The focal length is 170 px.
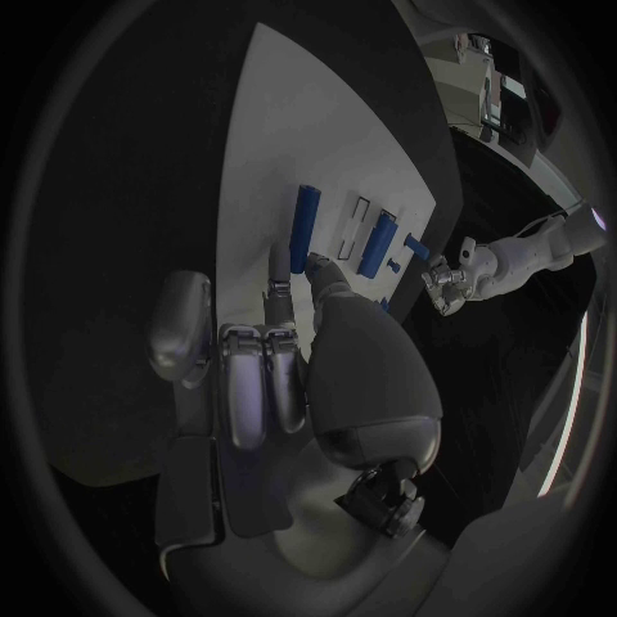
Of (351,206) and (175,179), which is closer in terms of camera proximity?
(175,179)

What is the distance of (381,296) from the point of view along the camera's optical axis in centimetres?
32.8

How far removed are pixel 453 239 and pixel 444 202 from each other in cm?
41.0

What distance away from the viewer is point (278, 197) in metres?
0.116

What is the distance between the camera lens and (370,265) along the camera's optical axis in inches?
7.43

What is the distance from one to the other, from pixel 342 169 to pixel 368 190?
0.047 meters

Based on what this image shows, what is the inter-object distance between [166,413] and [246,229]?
0.204m

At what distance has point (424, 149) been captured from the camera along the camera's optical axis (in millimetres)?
179

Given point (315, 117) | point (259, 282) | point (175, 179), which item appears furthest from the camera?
point (259, 282)

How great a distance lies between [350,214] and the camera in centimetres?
16.6

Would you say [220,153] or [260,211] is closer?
[220,153]

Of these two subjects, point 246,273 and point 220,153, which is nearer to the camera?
point 220,153

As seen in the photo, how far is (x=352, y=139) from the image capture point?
0.121 m

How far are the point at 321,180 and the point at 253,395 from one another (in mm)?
134

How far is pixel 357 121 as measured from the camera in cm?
11.4

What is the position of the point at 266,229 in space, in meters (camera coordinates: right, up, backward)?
(-0.029, 0.048, -0.125)

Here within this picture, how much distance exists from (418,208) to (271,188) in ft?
0.887

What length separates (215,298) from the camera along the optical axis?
0.132 m

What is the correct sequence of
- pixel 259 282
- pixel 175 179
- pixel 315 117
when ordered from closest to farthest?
pixel 175 179 < pixel 315 117 < pixel 259 282

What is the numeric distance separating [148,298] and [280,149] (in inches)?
5.03

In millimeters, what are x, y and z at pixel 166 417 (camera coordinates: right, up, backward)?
(-177, -112, -163)

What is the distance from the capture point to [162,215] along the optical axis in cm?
8.0

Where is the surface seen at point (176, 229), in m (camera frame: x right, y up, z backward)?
(-0.082, 0.041, -0.089)
